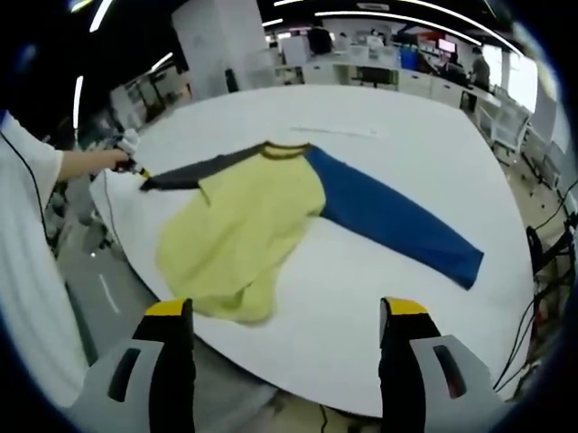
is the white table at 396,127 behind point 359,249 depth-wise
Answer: yes
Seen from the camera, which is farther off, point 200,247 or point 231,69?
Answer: point 231,69
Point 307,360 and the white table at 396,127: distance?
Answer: 629 millimeters
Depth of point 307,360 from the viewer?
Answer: 188 millimeters
